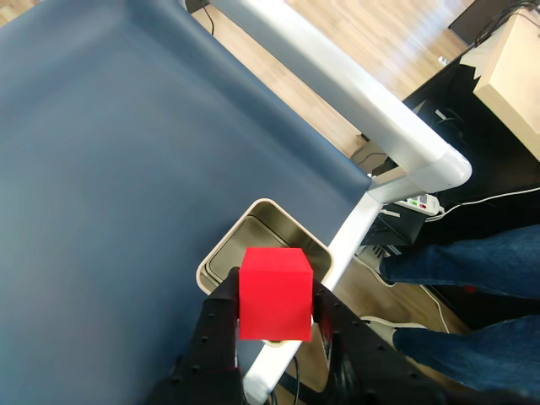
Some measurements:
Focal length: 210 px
Input: In three-dimensional space, how far apart are the spot at <149, 123> and the spot at <179, 305>? A rough figure will do.
Output: About 7 inches.
Input: How far into the scene is the spot at <149, 123>, counting from the camera? A rough figure will do.
Output: Roughly 8 inches.
Input: From the camera's point of view, is the spot at <94, 179> more than 20 inches away?
Output: no
Input: Quick one: depth of the spot at <267, 116>? A rough figure will do.
Output: Approximately 9 inches.
Input: Estimate the distance between the camera and the spot at <179, 305>. A rough figure will do.
Output: Maybe 7 inches.
Input: What is the Euclidean distance between the spot at <267, 116> and the spot at <110, 197>? A rough figure will do.
Output: They're about 7 inches apart.
Input: If you measured from the camera, would the spot at <110, 197> or the spot at <319, 209> be closer?
Output: The nearer one is the spot at <110, 197>.
